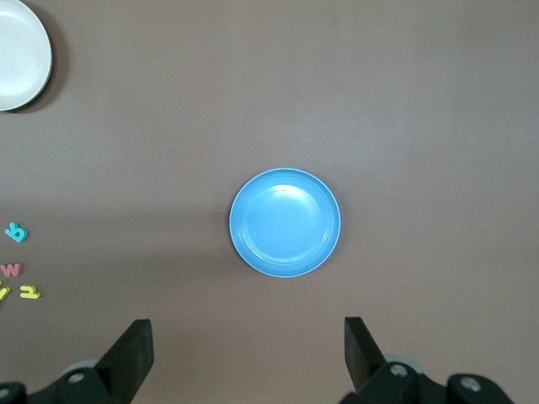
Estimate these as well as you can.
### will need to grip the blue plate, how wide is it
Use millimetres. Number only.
197

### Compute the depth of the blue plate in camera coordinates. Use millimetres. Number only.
596

